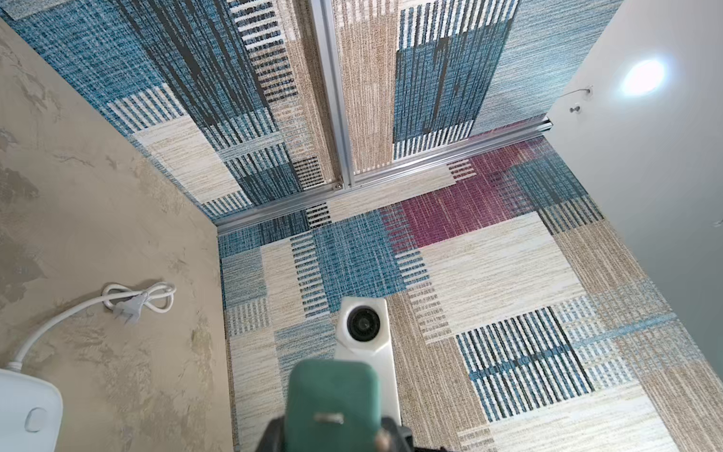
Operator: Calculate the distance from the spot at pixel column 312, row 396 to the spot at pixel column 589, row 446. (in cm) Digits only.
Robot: 78.4
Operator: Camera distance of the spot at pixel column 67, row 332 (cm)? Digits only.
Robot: 32.3
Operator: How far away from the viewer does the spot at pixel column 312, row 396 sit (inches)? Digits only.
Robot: 3.5
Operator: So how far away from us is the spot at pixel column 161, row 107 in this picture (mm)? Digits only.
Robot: 526
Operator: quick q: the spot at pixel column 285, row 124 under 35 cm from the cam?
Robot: No.
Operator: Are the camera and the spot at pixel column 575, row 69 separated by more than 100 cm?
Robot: No.
